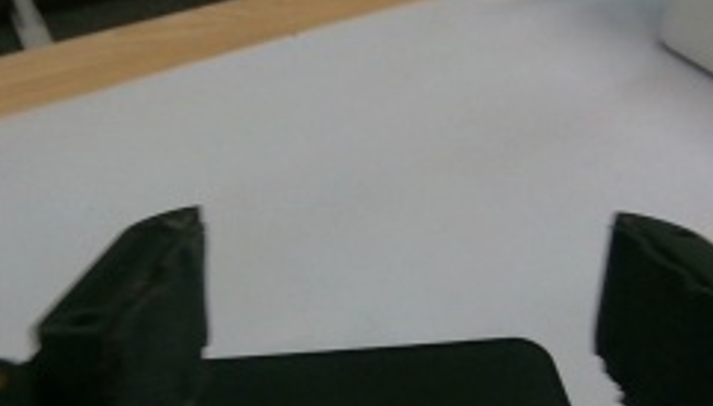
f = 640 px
- the point at x=318, y=161 observed depth: 30.3 cm
- lens-to-point at x=51, y=194 distance: 27.9 cm
- range to the point at x=255, y=105: 33.4 cm
- the point at x=25, y=285 depth from viewpoint: 24.1 cm
- closest between the point at x=637, y=42 and the point at x=39, y=256: the point at x=39, y=256
- the point at x=468, y=368 depth: 21.1 cm
